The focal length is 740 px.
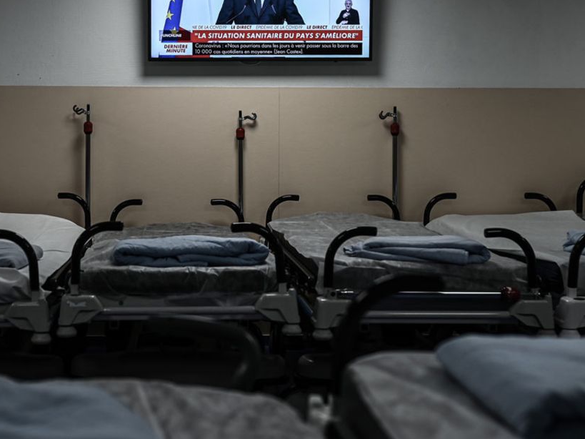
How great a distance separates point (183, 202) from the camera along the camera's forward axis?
4.91 meters

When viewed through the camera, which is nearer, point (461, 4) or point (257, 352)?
point (257, 352)

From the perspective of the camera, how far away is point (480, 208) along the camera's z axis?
5102mm

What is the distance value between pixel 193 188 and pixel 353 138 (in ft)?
3.68

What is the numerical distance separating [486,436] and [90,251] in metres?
2.78

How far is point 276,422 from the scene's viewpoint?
1.23m

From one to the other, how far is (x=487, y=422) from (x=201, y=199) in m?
3.86

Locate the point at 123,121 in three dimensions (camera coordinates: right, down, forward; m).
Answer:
(-1.11, -0.64, 4.82)

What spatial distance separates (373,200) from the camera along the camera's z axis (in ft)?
16.3

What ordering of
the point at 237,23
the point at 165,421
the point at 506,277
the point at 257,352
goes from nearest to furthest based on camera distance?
the point at 165,421, the point at 257,352, the point at 506,277, the point at 237,23

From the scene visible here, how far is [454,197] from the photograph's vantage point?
196 inches

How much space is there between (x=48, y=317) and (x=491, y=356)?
208 cm

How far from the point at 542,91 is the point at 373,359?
4.04 metres

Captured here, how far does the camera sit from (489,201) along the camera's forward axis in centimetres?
510

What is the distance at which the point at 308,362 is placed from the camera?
3.42 m

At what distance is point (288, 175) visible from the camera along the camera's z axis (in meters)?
4.96

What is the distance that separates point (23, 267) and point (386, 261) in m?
1.57

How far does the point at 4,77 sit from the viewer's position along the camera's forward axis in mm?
4735

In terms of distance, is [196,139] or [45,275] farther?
[196,139]

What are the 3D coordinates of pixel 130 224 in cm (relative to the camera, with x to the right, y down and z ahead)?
(-108, 4, 488)

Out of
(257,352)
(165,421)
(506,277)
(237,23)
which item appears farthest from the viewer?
(237,23)

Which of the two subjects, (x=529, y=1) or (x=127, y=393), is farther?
(x=529, y=1)

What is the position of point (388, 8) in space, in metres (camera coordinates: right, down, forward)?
(0.64, -1.40, 4.93)
